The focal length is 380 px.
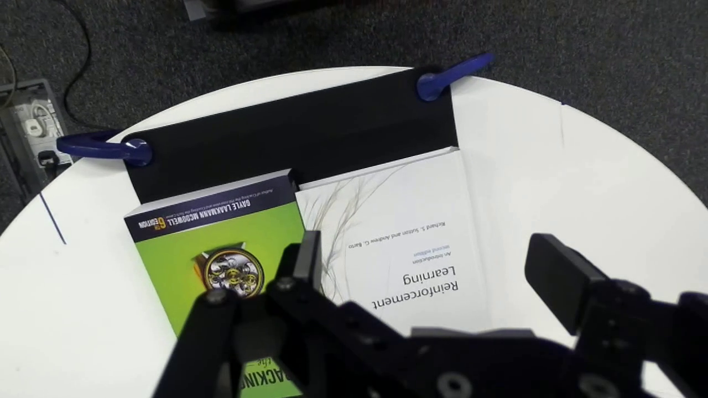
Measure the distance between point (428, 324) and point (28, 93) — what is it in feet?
4.236

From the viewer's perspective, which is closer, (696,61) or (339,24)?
(339,24)

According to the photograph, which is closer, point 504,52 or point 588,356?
point 588,356

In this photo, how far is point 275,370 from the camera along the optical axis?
0.438 meters

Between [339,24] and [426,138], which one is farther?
[339,24]

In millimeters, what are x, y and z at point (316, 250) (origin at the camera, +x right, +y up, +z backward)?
(-12, -19, -137)

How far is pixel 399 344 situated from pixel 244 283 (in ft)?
1.167

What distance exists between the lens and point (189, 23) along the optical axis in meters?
1.066

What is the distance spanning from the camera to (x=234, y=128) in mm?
421

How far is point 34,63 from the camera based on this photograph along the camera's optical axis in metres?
1.075

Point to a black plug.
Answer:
(48, 158)

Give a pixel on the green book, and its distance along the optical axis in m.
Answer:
(171, 259), 0.404 m

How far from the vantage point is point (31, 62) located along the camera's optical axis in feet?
3.526

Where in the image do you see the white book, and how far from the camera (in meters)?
(398, 232), 0.416 meters

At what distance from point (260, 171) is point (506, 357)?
382mm

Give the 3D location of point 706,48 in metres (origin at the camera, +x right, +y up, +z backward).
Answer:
(1.095, 0.458, -1.162)

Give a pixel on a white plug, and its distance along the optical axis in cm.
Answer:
(34,128), 114.7 cm

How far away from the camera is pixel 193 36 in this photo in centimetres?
107.5

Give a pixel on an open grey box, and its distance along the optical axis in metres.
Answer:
(53,108), 1.108 metres

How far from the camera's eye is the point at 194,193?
426 mm

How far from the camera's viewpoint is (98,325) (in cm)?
47.6

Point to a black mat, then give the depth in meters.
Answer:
[287,138], 0.425 meters

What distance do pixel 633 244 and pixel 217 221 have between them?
1.639ft
